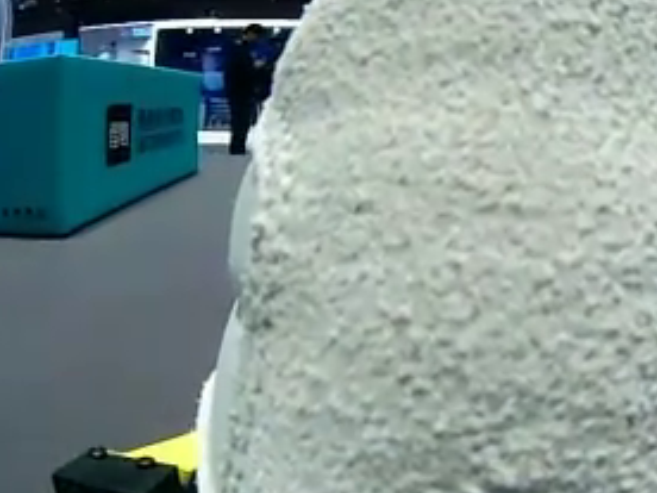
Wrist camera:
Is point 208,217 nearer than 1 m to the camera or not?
Yes

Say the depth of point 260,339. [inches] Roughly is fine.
2

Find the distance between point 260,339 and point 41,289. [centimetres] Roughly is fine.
27

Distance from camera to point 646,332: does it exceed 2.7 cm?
Yes

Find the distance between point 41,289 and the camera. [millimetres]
267

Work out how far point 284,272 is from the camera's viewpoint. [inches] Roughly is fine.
2

